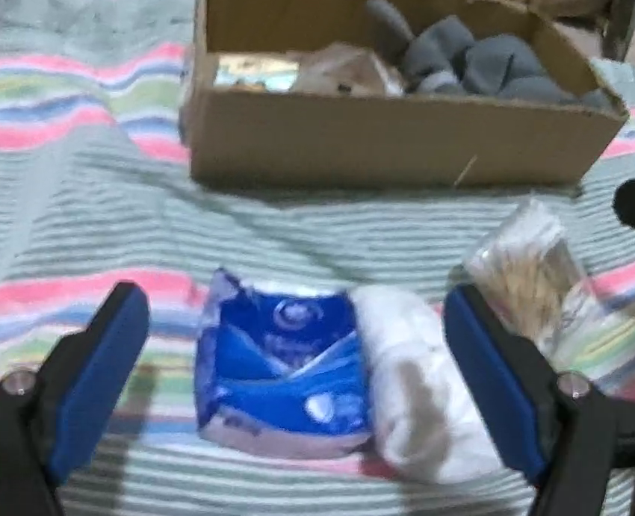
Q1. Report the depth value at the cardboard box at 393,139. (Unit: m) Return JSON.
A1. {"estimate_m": 0.203}

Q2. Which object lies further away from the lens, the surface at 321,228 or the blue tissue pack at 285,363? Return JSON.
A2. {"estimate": "surface at 321,228"}

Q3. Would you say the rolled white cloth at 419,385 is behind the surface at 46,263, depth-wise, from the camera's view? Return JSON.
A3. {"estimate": false}

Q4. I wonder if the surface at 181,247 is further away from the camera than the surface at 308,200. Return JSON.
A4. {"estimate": false}

